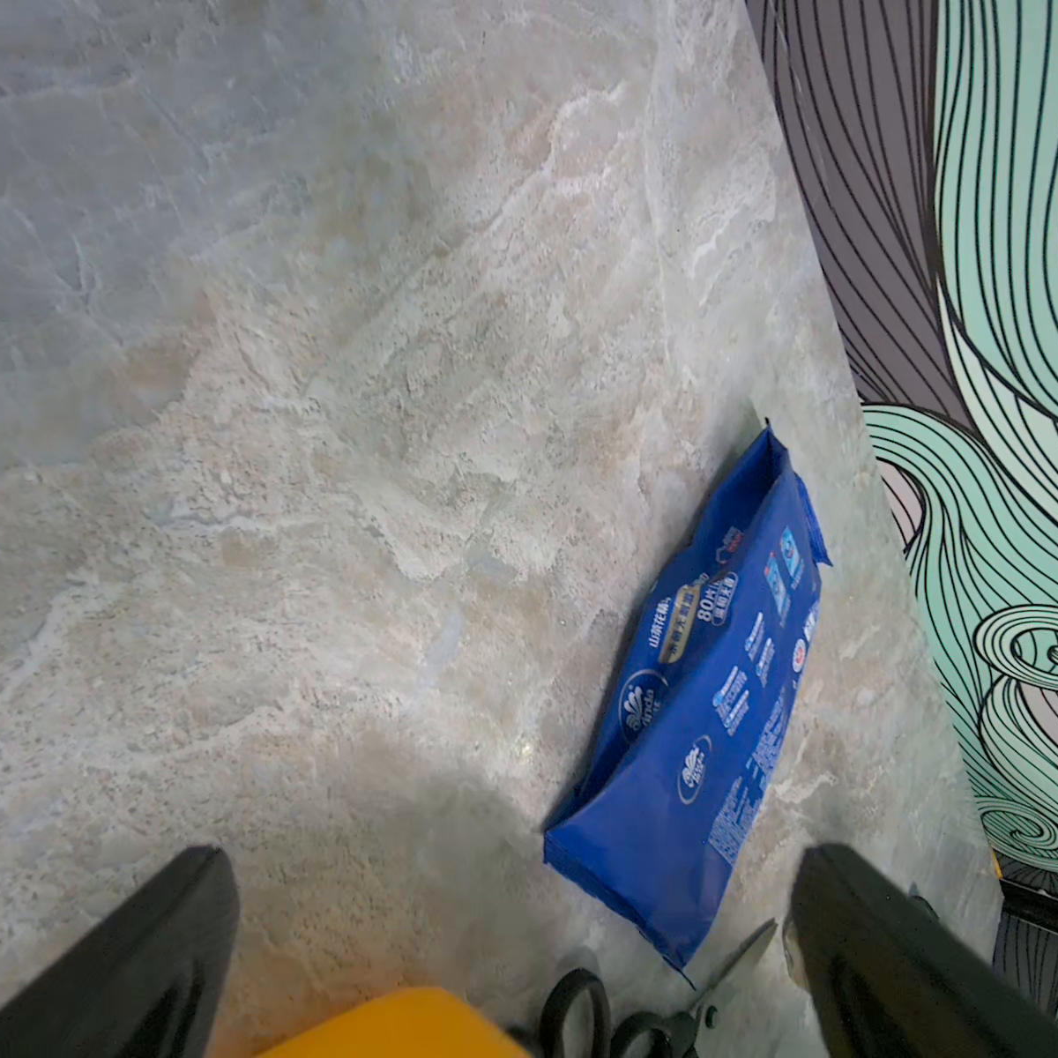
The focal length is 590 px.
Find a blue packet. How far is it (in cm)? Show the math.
Position in the image: (646, 831)
Endpoints: (614, 910), (801, 482)
Span in pixels = √((801 − 614)² + (910 − 482)²) = 467 px
Physical span ≈ 20.6 cm
Distance = focal length × physical span / span in pixels = 590 × 20.6 / 467 = 26.0 cm
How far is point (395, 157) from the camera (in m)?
0.191
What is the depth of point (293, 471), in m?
0.172
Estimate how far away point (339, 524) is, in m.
0.181
